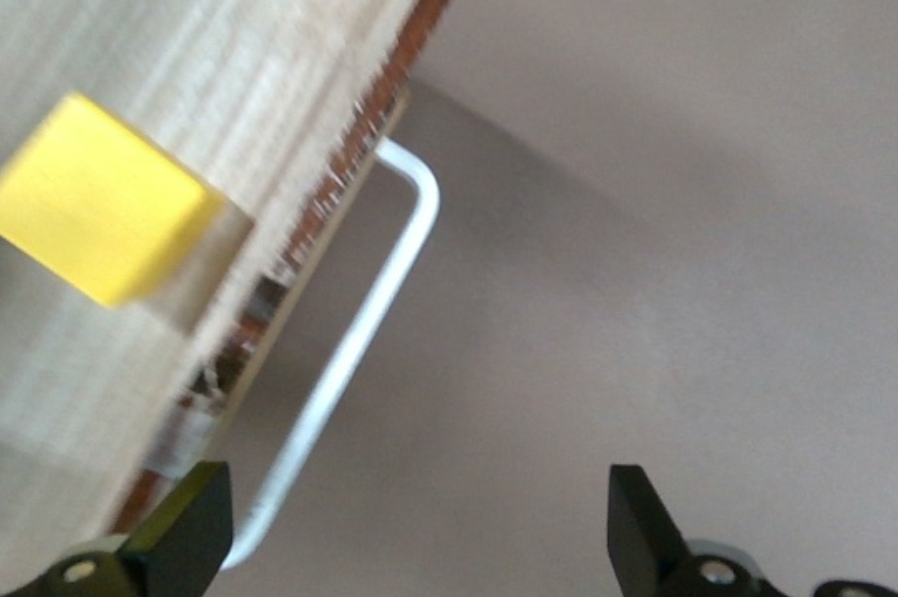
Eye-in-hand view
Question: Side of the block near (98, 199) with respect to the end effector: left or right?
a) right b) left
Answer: b

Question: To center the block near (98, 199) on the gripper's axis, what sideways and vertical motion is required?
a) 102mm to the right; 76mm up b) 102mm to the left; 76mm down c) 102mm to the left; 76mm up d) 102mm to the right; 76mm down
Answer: c

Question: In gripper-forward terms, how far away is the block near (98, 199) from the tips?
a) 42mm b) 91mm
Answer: a

